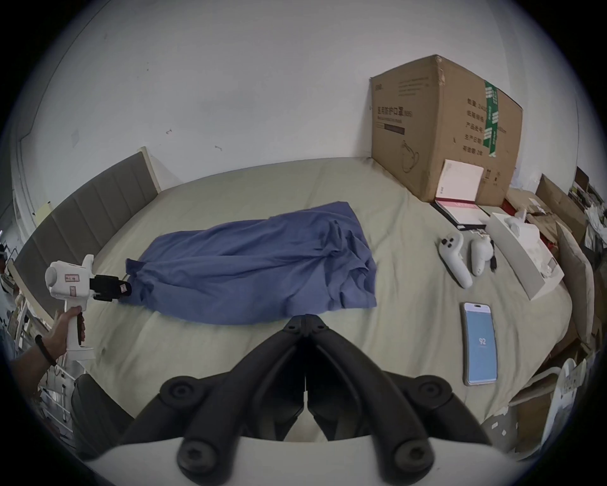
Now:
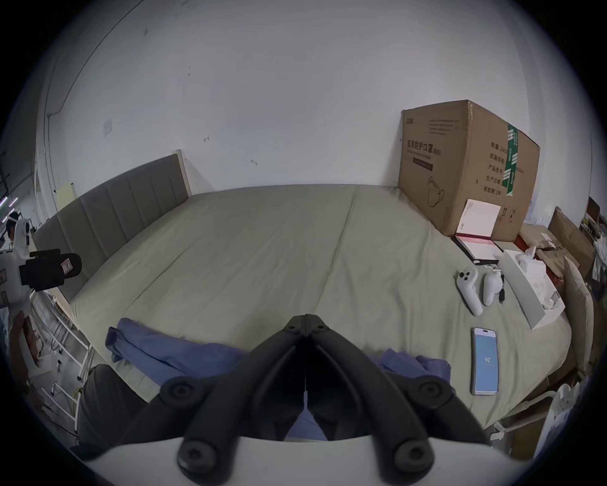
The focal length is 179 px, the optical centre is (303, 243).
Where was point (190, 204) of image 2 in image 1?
[158, 201]
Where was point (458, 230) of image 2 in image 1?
[438, 194]
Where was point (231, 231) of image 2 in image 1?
[193, 220]
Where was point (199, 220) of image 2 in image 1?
[164, 215]
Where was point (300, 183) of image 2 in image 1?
[268, 163]
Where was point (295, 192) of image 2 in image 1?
[261, 172]
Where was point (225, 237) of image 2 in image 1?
[187, 227]
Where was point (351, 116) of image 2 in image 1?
[315, 89]
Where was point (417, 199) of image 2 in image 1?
[391, 167]
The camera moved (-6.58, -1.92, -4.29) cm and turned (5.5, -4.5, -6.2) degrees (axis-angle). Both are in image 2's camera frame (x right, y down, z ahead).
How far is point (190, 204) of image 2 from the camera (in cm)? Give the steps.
In image 1: (158, 201)
Lens distortion: too large to triangulate
Estimated depth ≈ 98.1 cm
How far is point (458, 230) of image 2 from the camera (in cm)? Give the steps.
In image 1: (438, 194)
Lens distortion: too large to triangulate
Estimated depth ≈ 50.6 cm
